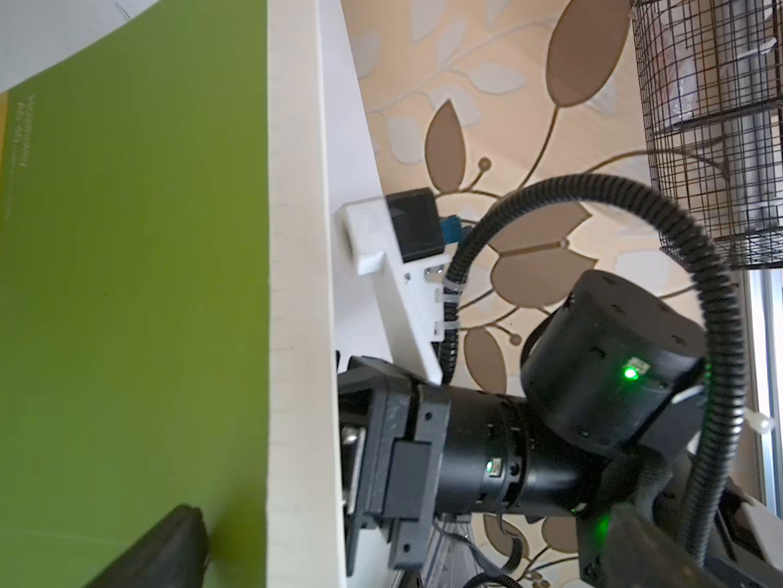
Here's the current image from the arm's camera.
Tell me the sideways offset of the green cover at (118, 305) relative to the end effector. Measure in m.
0.084 to the left
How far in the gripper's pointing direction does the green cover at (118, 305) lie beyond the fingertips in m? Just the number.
0.044
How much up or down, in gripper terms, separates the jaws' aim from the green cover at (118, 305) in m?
0.029 up
